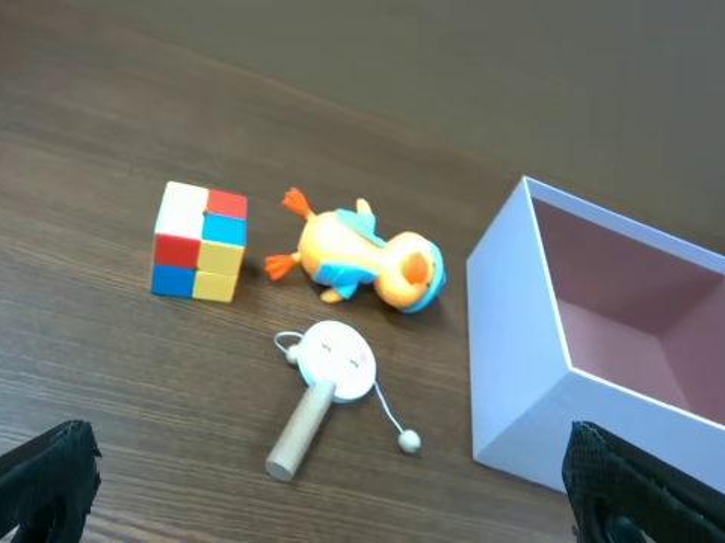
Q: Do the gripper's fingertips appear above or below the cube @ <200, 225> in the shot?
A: below
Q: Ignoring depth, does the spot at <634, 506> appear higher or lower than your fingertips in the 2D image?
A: lower
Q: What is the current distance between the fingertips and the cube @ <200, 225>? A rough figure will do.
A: roughly 20 cm
